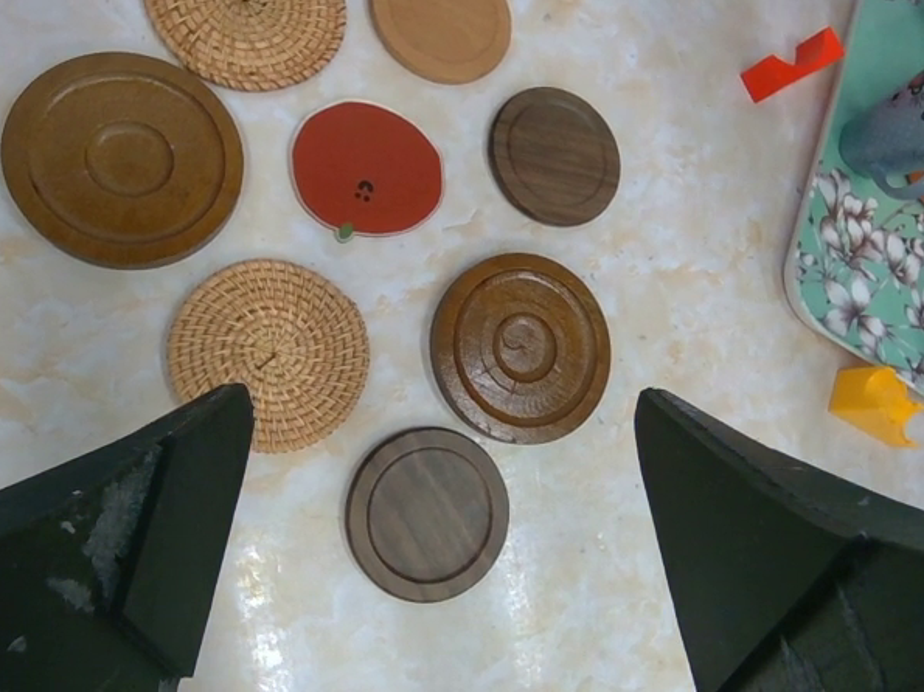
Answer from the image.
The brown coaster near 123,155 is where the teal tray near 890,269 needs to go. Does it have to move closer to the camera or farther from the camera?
Closer
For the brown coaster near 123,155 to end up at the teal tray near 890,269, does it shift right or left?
Right
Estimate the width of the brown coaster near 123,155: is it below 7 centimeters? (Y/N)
N
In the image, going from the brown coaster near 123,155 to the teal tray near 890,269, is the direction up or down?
Down
